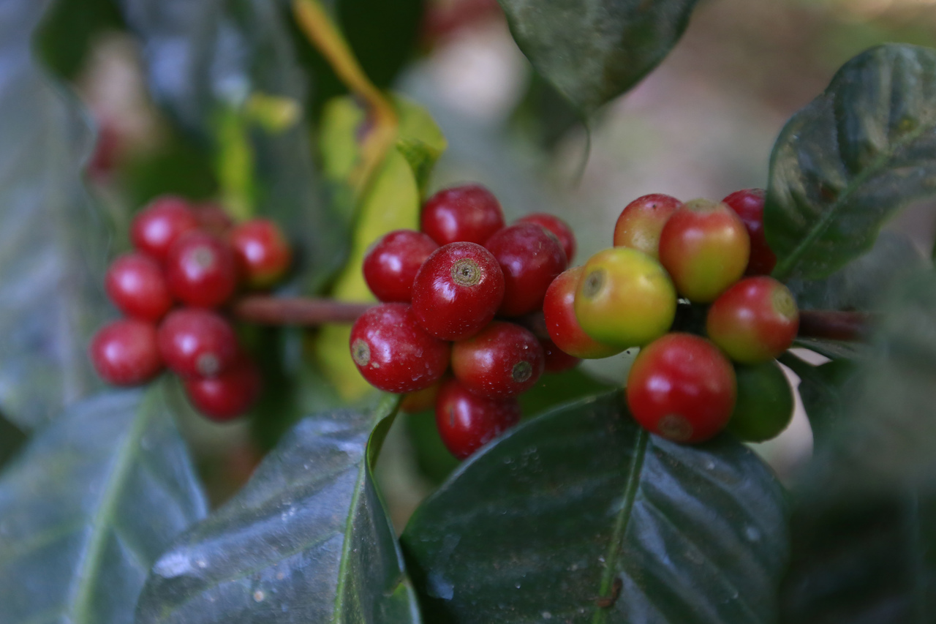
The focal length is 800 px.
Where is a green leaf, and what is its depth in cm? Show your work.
Position in the image: (602, 527)
Endpoints: (405, 530), (784, 524)
Apparent span = √((784 − 405)² + (530 − 524)²) = 379 px
Physical span ≈ 4.8 cm
Depth = focal length × physical span ÷ apparent span = 800 × 4.8 ÷ 379 = 10.1 cm
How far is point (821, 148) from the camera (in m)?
0.102
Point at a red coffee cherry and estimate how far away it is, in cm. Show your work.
Position in the image: (681, 388)
Endpoints: (638, 354), (727, 423)
Apparent span = √((727 − 638)² + (423 − 354)²) = 113 px
Physical span ≈ 1.4 cm
Depth = focal length × physical span ÷ apparent span = 800 × 1.4 ÷ 113 = 9.9 cm
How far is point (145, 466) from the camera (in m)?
0.147
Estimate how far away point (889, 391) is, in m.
0.074
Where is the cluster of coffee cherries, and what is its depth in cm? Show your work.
Position in the image: (462, 312)
Endpoints: (442, 440), (488, 190)
Apparent span = √((488 − 442)² + (440 − 190)²) = 254 px
Physical span ≈ 3.4 cm
Depth = focal length × physical span ÷ apparent span = 800 × 3.4 ÷ 254 = 10.7 cm
